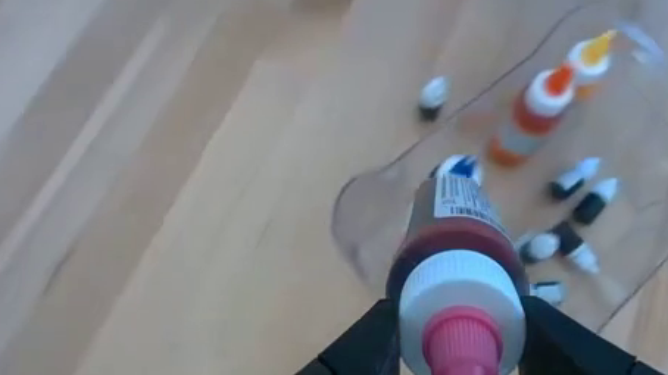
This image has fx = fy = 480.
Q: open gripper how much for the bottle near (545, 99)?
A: ~1.3 inches.
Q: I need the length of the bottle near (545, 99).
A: ~3.7 inches.
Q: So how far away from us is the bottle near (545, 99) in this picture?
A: ~13.0 inches.
